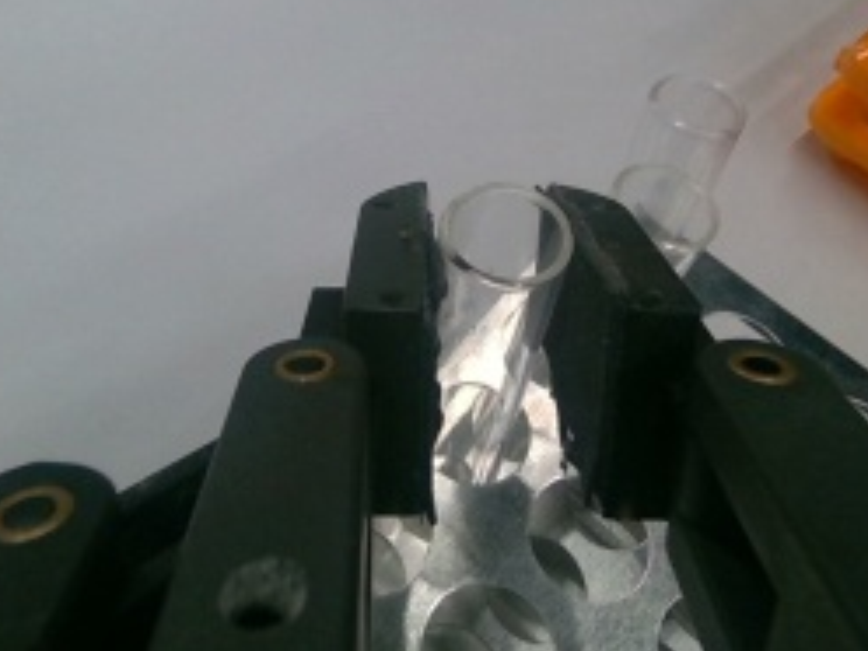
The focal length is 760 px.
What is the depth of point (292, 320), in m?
0.214
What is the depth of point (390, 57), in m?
0.288
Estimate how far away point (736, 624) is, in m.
0.065
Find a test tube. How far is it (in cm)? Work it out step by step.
Position in the image: (505, 236)
Edge pixels: (505, 187), (505, 442)
Span in pixels = 442 - 187 = 255 px
Physical span ≈ 3.4 cm
Distance = focal length × physical span / span in pixels = 760 × 3.4 / 255 = 10.1 cm
